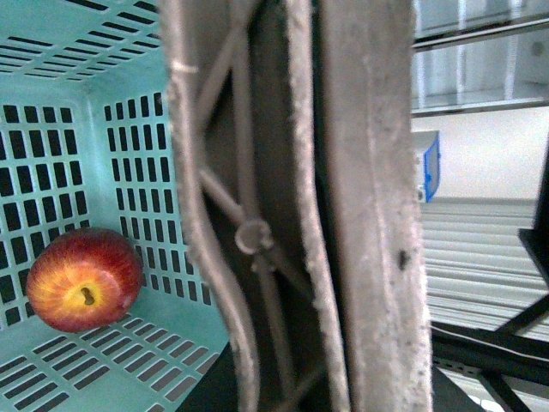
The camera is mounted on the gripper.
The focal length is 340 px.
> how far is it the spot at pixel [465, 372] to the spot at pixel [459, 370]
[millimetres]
12 millimetres
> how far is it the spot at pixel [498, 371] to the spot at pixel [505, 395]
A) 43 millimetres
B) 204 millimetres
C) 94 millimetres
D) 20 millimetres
A
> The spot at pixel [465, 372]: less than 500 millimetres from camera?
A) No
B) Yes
A
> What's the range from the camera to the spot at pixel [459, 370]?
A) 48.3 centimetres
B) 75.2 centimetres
B
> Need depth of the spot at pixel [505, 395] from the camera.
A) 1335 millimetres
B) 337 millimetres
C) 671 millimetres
C
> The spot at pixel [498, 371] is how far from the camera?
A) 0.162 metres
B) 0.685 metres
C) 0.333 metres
B
